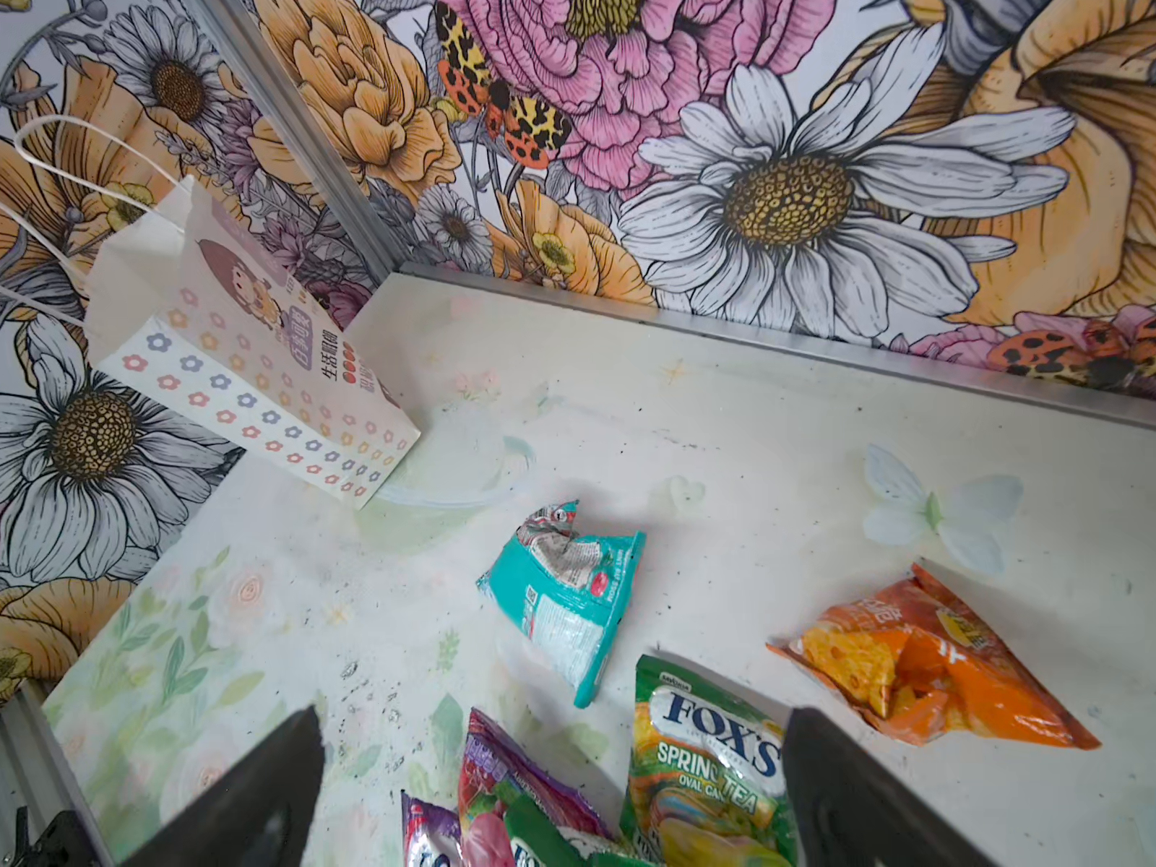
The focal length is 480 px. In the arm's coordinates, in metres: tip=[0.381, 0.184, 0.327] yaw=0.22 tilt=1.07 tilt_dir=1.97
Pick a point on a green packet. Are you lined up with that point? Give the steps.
Green packet: pixel (704, 814)
Spot straight below the gripper: (679, 779)
Error right in the picture ≈ 0.013 m
Error up in the picture ≈ -0.017 m
Picture right, in the arm's axes = (cos(yaw), sin(yaw)) = (cos(0.22), sin(0.22)) = (0.976, 0.218)
Picture up, in the arm's axes = (-sin(yaw), cos(yaw)) = (-0.218, 0.976)
Move = error right · picture right + error up · picture up = 0.013 · (0.976, 0.218) + (-0.017) · (-0.218, 0.976) = (0.016, -0.014) m
New position = tip + move = (0.381, 0.184) + (0.016, -0.014) = (0.397, 0.170) m
Length of the move = √(0.016² + (-0.014)²) = 0.021 m
Lined up (within 0.02 m)? 0.021 ≥ 0.02, so no
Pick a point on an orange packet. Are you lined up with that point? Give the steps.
Orange packet: pixel (902, 652)
Spot straight below the gripper: (679, 779)
Error right in the picture ≈ 0.139 m
Error up in the picture ≈ 0.056 m
Picture right, in the arm's axes = (cos(yaw), sin(yaw)) = (cos(0.22), sin(0.22)) = (0.976, 0.218)
Picture up, in the arm's axes = (-sin(yaw), cos(yaw)) = (-0.218, 0.976)
Move = error right · picture right + error up · picture up = 0.139 · (0.976, 0.218) + 0.056 · (-0.218, 0.976) = (0.123, 0.085) m
New position = tip + move = (0.381, 0.184) + (0.123, 0.085) = (0.504, 0.269) m
Length of the move = √(0.123² + 0.085²) = 0.150 m
Lined up (within 0.02 m)? 0.150 ≥ 0.02, so no
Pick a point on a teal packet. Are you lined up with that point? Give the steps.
Teal packet: pixel (560, 579)
Spot straight below the gripper: (679, 779)
Error right in the picture ≈ -0.072 m
Error up in the picture ≈ 0.125 m
Picture right, in the arm's axes = (cos(yaw), sin(yaw)) = (cos(0.22), sin(0.22)) = (0.976, 0.218)
Picture up, in the arm's axes = (-sin(yaw), cos(yaw)) = (-0.218, 0.976)
Move = error right · picture right + error up · picture up = -0.072 · (0.976, 0.218) + 0.125 · (-0.218, 0.976) = (-0.098, 0.106) m
New position = tip + move = (0.381, 0.184) + (-0.098, 0.106) = (0.283, 0.290) m
Length of the move = √((-0.098)² + 0.106²) = 0.144 m
Lined up (within 0.02 m)? 0.144 ≥ 0.02, so no
